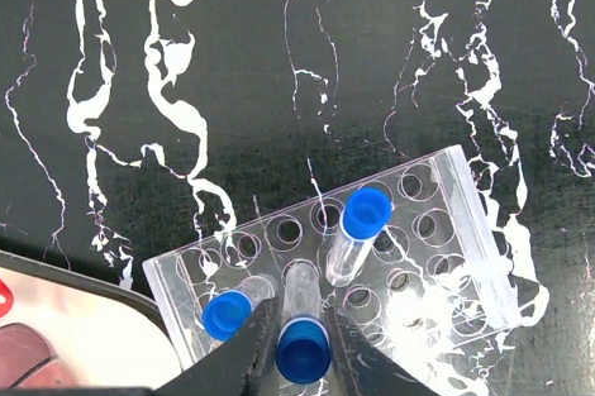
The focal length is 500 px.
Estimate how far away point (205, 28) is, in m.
0.222
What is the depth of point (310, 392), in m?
0.229
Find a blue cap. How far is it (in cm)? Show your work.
Location: (366, 218)
Edges: (367, 187), (367, 238)
Apparent span = 238 - 187 = 51 px
Real span ≈ 1.5 cm
Distance = focal length × real span / apparent span = 500 × 1.5 / 51 = 14.7 cm
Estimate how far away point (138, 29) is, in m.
0.223
